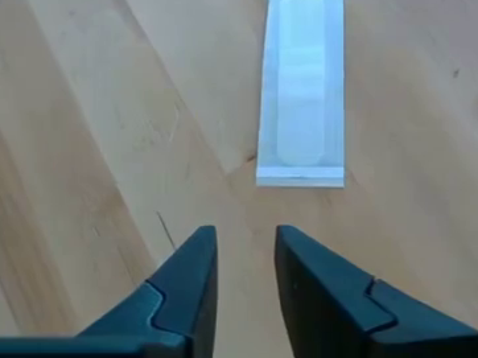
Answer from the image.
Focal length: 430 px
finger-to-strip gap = 3.7 inches
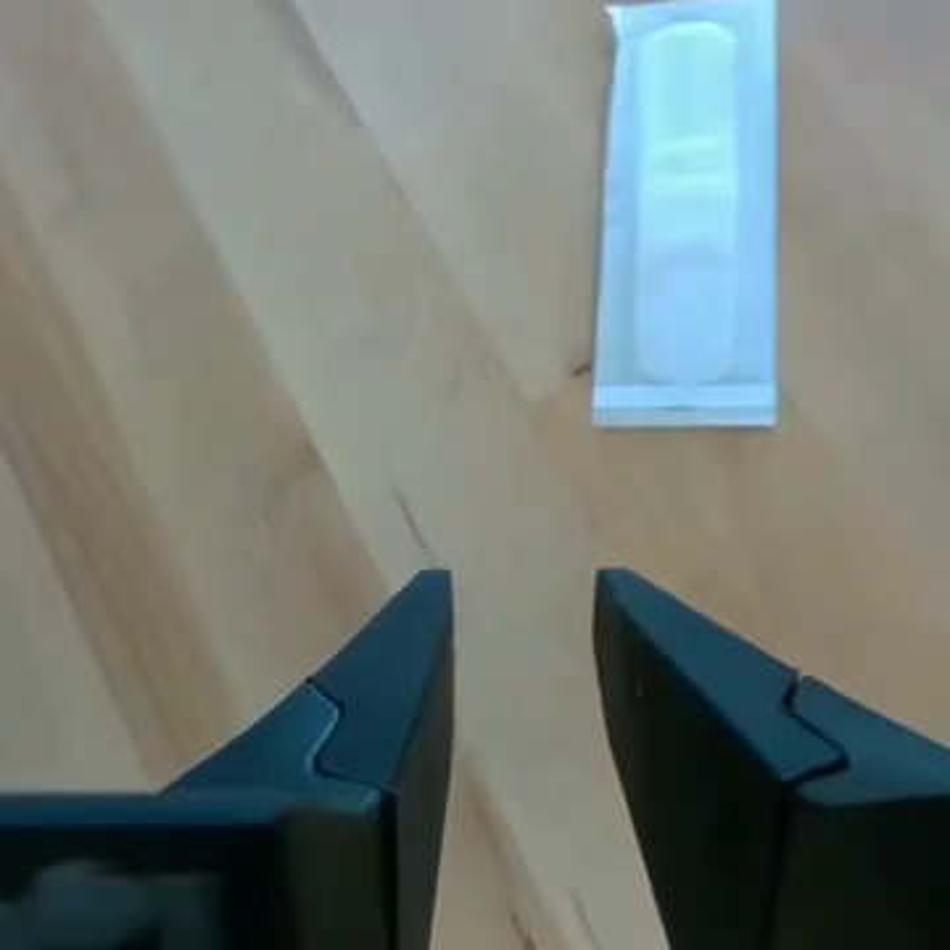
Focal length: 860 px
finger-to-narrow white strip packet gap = 3.9 inches
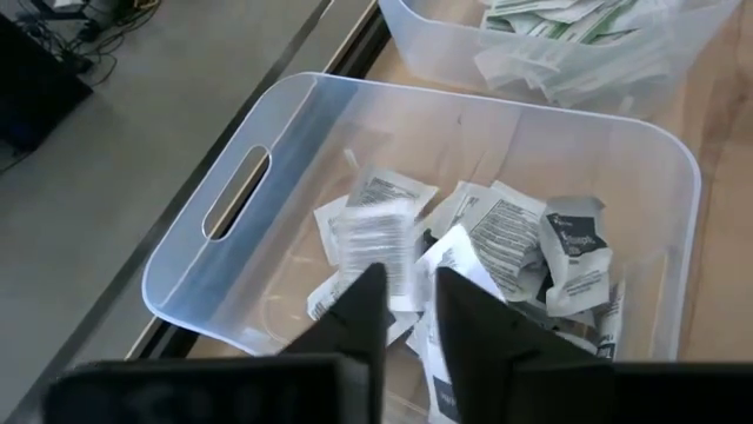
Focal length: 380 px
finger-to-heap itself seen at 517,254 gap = 3.1 inches
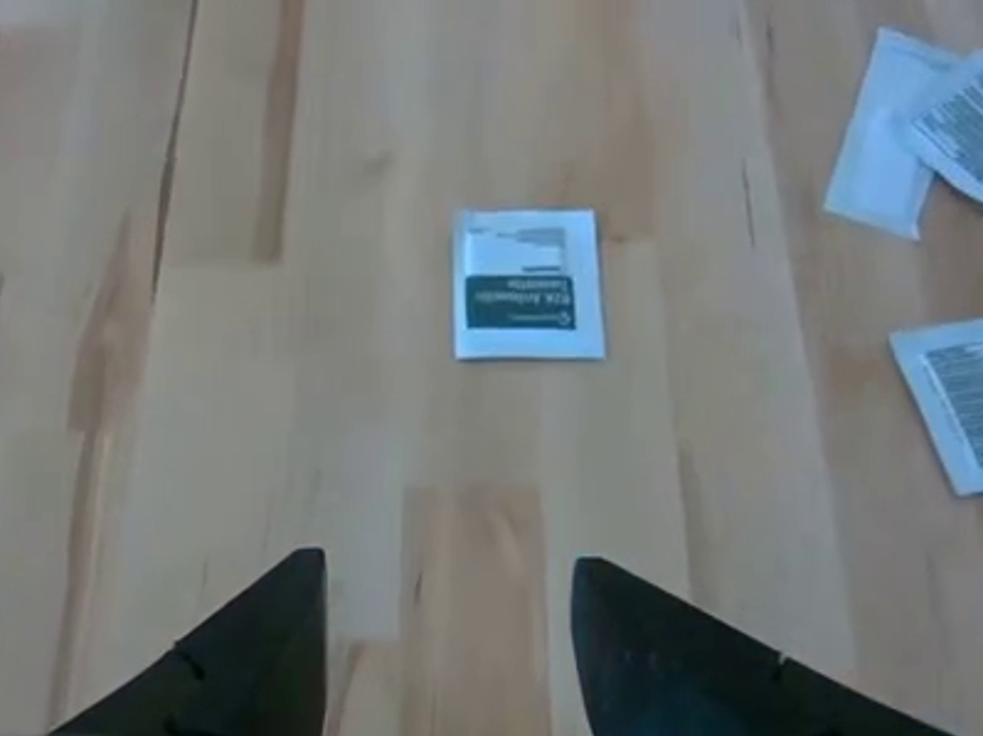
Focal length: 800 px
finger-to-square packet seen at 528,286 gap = 7.2 inches
